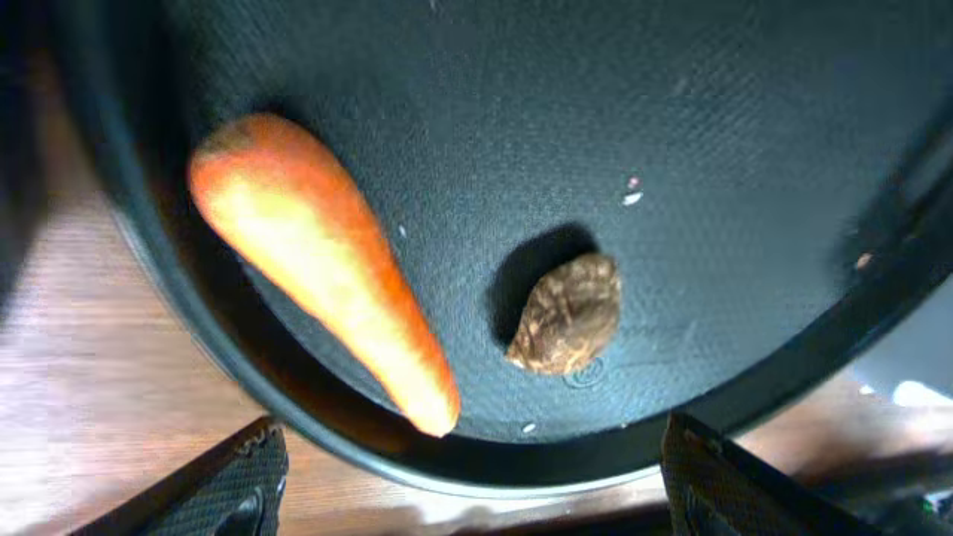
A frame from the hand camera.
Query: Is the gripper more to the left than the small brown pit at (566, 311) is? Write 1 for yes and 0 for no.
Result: 1
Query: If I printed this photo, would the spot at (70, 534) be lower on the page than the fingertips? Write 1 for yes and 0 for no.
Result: 1
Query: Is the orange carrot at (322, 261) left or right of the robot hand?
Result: left
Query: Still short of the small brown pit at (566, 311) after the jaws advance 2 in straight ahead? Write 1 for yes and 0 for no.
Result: 1
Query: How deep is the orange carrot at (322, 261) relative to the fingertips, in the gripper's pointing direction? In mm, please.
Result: 40 mm
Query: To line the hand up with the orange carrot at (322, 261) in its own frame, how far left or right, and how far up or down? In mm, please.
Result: 38 mm to the left and 20 mm up
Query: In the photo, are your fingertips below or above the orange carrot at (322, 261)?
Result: below
